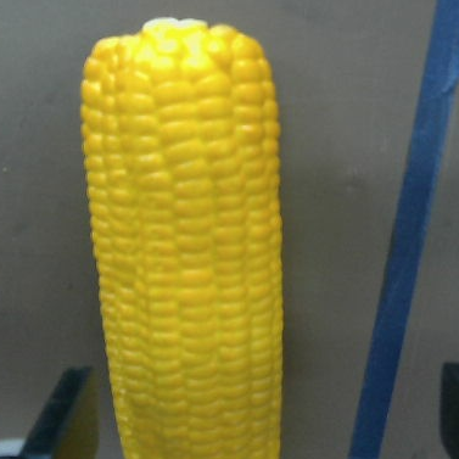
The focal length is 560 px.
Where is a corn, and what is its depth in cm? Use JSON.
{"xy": [180, 112], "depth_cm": 12.5}
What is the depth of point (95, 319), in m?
0.185
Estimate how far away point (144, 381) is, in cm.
14.1
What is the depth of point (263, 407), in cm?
14.7
